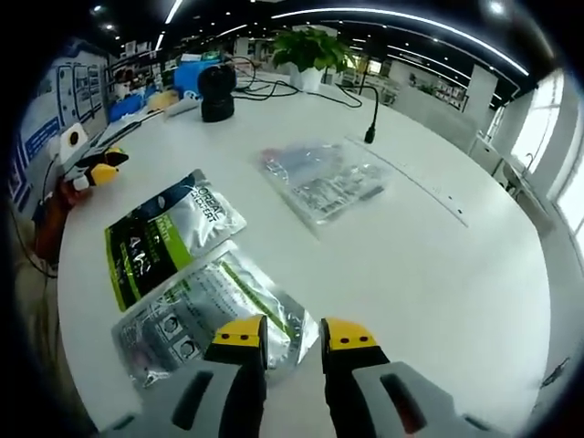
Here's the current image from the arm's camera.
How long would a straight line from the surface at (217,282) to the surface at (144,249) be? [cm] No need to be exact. 9
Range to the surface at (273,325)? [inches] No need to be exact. 5
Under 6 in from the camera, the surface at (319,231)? no
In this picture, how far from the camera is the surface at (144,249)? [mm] 145
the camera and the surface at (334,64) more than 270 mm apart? yes
